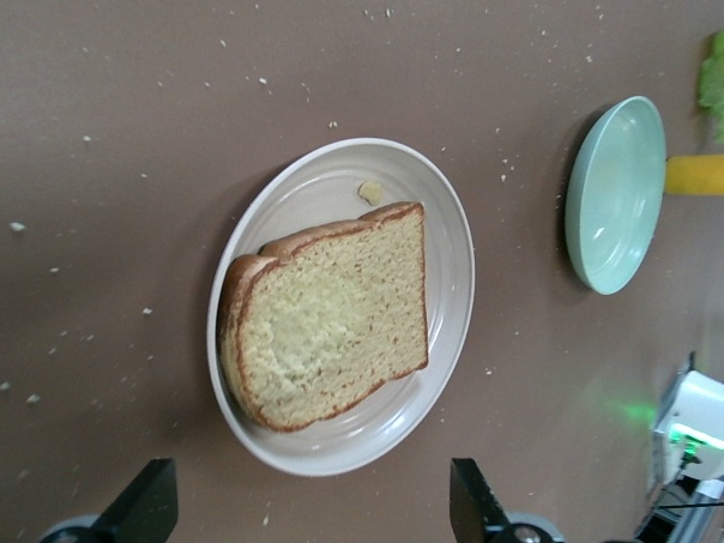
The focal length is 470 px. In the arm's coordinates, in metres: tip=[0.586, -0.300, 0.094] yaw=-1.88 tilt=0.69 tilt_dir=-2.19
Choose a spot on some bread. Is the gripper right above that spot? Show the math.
Bread: at (323, 323)
Going straight down, the gripper lands at: (220, 387)
Error right in the picture: about 0.063 m
Error up in the picture: about 0.018 m
Picture right, in the arm's axes = (cos(yaw), sin(yaw)) = (cos(-1.88), sin(-1.88)) = (-0.304, -0.953)
Picture up, in the arm's axes = (-sin(yaw), cos(yaw)) = (0.953, -0.304)
Move = error right * picture right + error up * picture up = 0.063 * (-0.304, -0.953) + 0.018 * (0.953, -0.304) = (-0.002, -0.066) m
Goal = tip + move = (0.586, -0.300) + (-0.002, -0.066) = (0.584, -0.366) m
Length of the move = sqrt((-0.002)^2 + (-0.066)^2) = 0.066 m
Lined up (within 0.02 m)? 0.066 >= 0.02, so no
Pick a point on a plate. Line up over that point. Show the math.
Plate: at (314, 192)
Going straight down, the gripper lands at: (220, 387)
Error right in the picture: about 0.072 m
Error up in the picture: about 0.088 m
Picture right, in the arm's axes = (cos(yaw), sin(yaw)) = (cos(-1.88), sin(-1.88)) = (-0.304, -0.953)
Picture up, in the arm's axes = (-sin(yaw), cos(yaw)) = (0.953, -0.304)
Move = error right * picture right + error up * picture up = 0.072 * (-0.304, -0.953) + 0.088 * (0.953, -0.304) = (0.062, -0.095) m
Goal = tip + move = (0.586, -0.300) + (0.062, -0.095) = (0.648, -0.395) m
Length of the move = sqrt(0.062^2 + (-0.095)^2) = 0.113 m
Lined up to begin with (within 0.02 m)? 0.113 >= 0.02, so no
